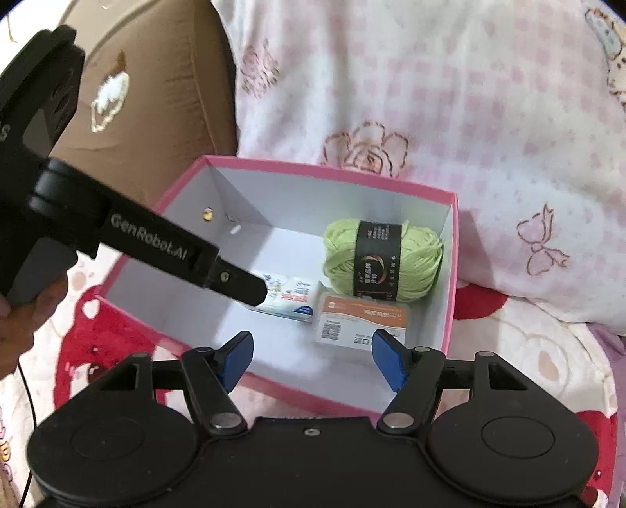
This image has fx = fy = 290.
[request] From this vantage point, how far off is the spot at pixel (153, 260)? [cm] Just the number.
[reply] 9.9
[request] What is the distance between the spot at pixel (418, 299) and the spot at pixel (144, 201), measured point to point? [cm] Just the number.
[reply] 41.8
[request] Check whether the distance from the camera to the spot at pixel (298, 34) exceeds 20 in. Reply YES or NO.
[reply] NO
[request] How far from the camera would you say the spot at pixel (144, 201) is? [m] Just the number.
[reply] 0.402
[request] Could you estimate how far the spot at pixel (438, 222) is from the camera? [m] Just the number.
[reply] 0.269
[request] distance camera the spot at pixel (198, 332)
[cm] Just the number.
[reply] 30.1
